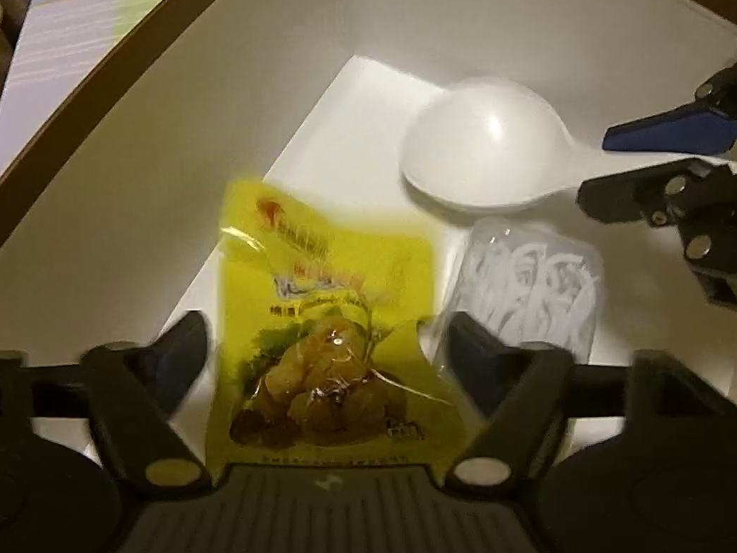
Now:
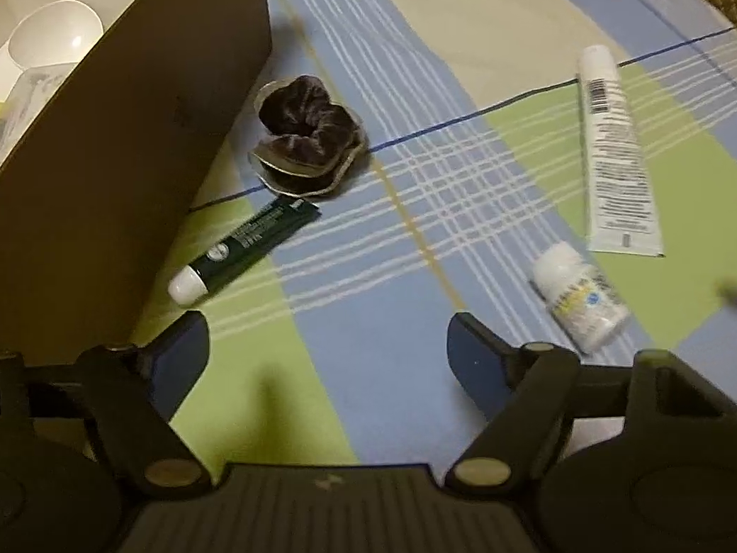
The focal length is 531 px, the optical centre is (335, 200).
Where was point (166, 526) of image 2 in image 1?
on the gripper
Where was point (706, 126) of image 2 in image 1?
out of view
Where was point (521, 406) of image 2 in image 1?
on the gripper
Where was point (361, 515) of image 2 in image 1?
on the gripper
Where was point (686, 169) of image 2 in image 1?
out of view
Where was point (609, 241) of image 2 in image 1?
out of view
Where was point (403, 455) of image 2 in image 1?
out of view
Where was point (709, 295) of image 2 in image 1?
out of view
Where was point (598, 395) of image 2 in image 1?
on the gripper
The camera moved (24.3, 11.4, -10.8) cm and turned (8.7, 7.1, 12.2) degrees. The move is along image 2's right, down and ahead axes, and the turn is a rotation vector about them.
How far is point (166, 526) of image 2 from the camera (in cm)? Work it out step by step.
Same point in image 1: it moves with the camera, so can't triangulate
Depth ≈ 4.9 cm
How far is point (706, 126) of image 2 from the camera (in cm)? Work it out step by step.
Same point in image 1: out of view, so can't triangulate
Depth ≈ 29.2 cm
